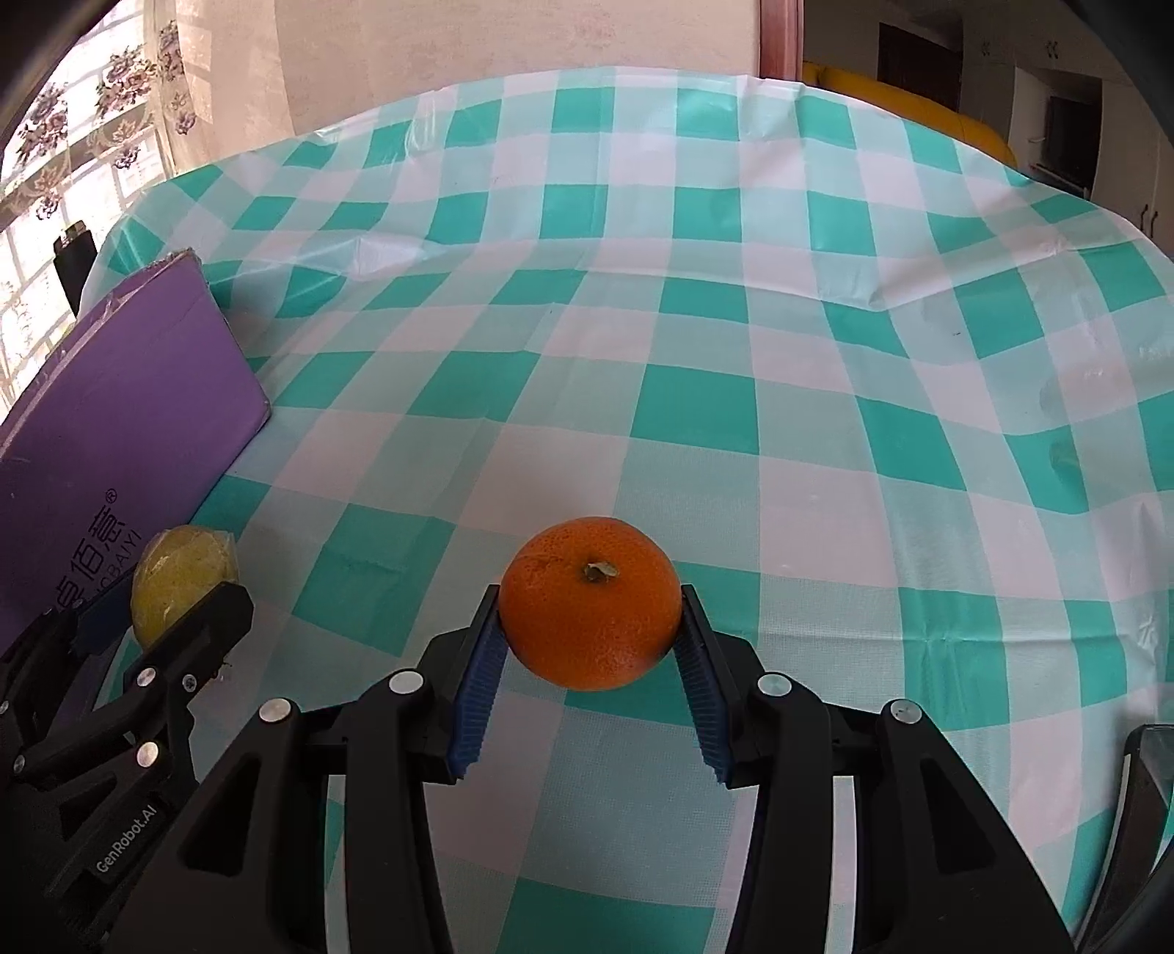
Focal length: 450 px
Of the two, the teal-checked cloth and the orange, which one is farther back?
teal-checked cloth
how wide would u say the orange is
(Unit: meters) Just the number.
0.043
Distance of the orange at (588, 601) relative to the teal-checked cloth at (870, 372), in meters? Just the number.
0.225
